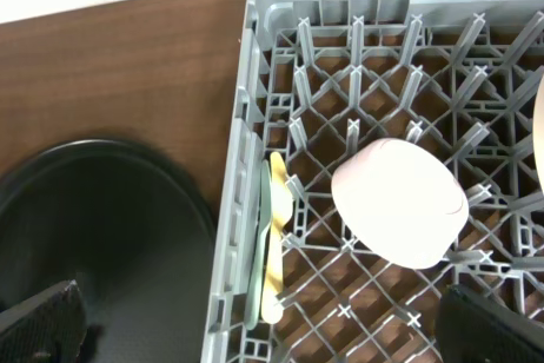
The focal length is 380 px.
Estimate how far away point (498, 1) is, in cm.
38.0
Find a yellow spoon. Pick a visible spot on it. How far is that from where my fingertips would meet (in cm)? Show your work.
Where the fingertips would meet: at (259, 303), depth ~ 9.5 cm
Yellow spoon: at (272, 310), depth ~ 37.7 cm
Ahead = object depth - fingertip depth = 37.7 - 9.5 = 28.2 cm
Right of the fingertips ~ 1.2 cm
Down from the fingertips ~ 11.1 cm
Straight-line distance = sqrt(ahead**2 + right**2 + down**2) = sqrt(28.2**2 + 1.2**2 + 11.1**2) = 30.3 cm
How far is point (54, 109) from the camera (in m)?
0.537
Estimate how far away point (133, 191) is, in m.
0.473
